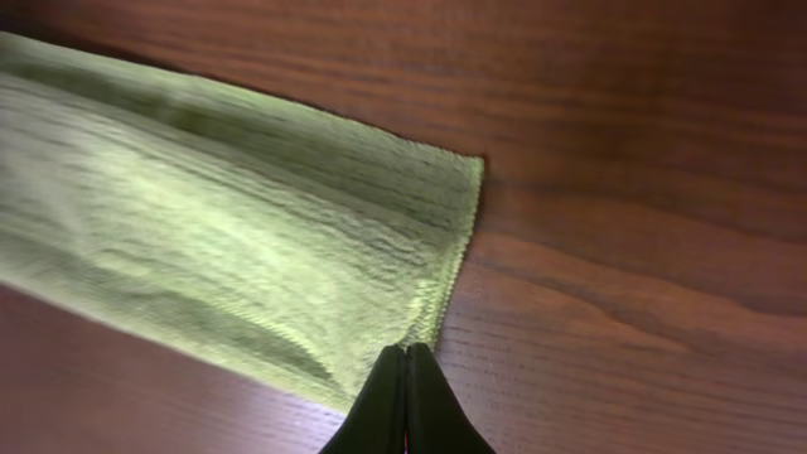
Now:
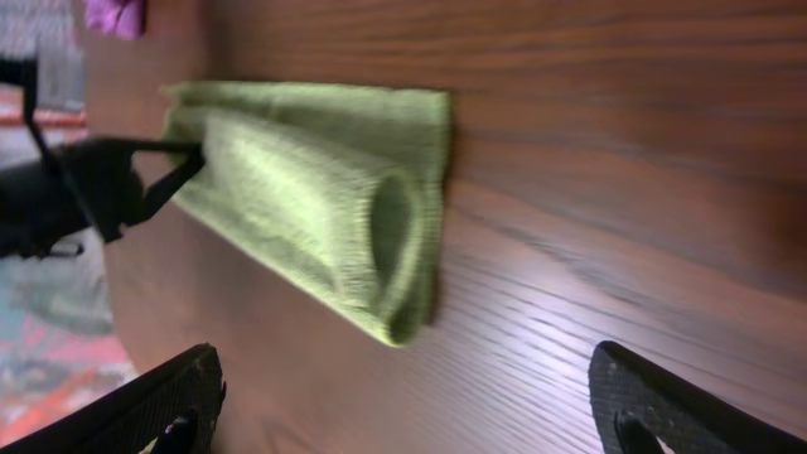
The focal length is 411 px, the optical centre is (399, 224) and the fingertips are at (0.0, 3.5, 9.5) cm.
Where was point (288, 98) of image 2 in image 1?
[202, 100]
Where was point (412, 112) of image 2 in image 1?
[442, 172]
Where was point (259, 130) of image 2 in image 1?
[168, 146]
